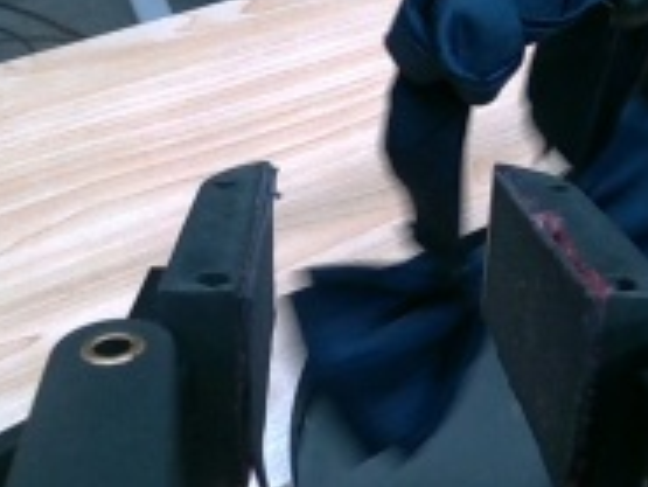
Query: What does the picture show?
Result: Two dark gripper jaws are in front of some bunched navy fabric, with a pale wood-grain surface behind.
Query: Say whether the cloth @ (x=429, y=166) is located less than 110 millimeters from the camera that shot this. (Y/N)
Result: N.
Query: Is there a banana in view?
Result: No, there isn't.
Query: Would the spot at (x=281, y=373) be farther from the viewpoint than the spot at (x=162, y=197)? (Y/N)
Result: N.
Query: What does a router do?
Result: Forwards data between networks.
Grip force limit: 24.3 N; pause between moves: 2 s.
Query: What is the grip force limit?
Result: 24.3 N
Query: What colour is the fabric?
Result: The fabric is dark navy blue.
